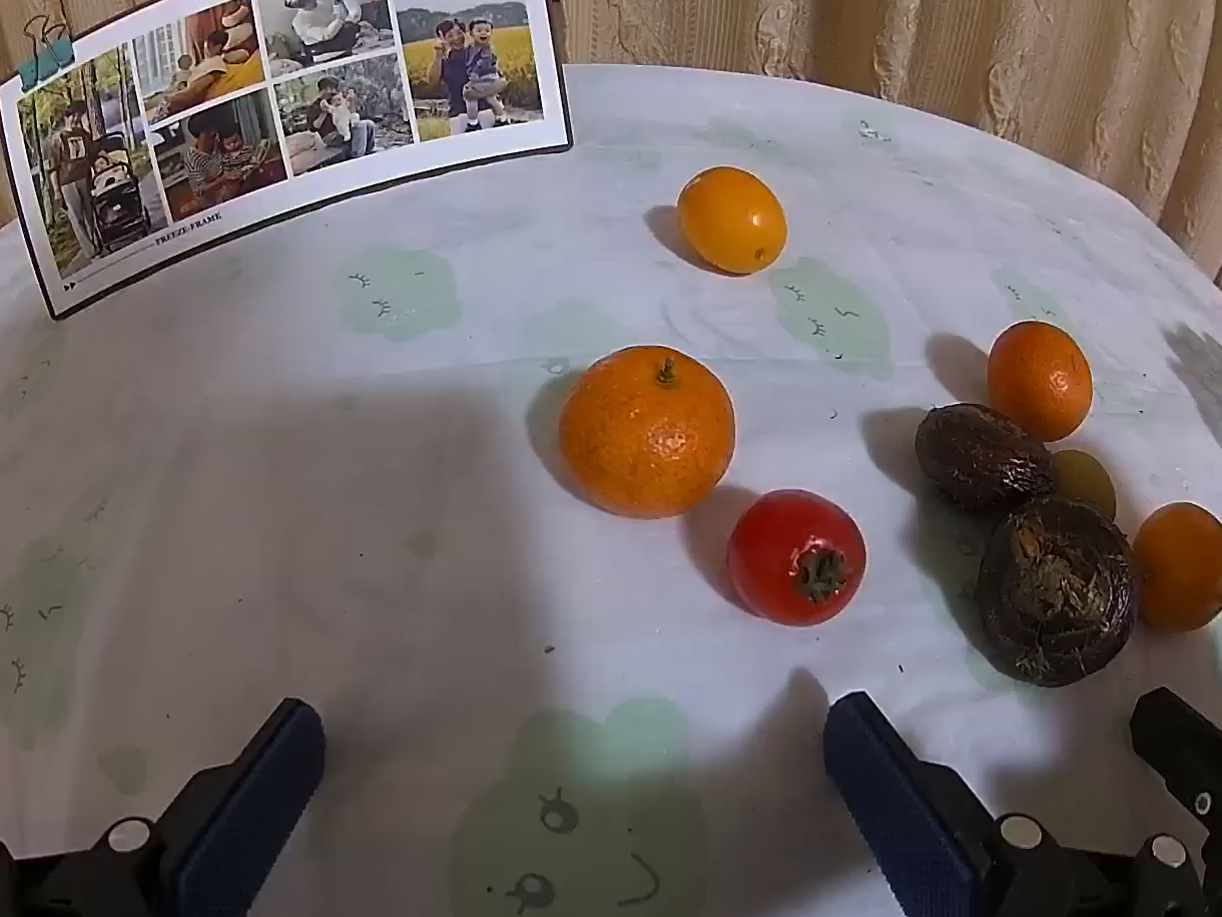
- If you measured both the small red tomato at (798,556) and the orange at (648,420), which would turn out narrower?
- The small red tomato.
- Using the wrist camera's axes, express the position of the orange at (648,420) relative to the small red tomato at (798,556) as left/right, up/down and forward/back distances.
- Left 27 millimetres, up 27 millimetres, forward 12 millimetres.
- Going by the image alone, is the small red tomato at (798,556) on the right or the left of the clipped photo board at (315,76)?
- Right.
